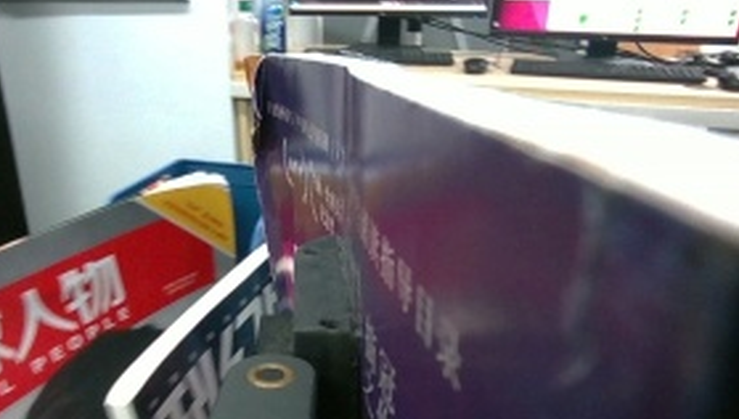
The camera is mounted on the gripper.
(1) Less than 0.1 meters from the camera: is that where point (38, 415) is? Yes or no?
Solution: No.
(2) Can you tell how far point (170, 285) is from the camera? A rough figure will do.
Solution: Approximately 0.30 meters.
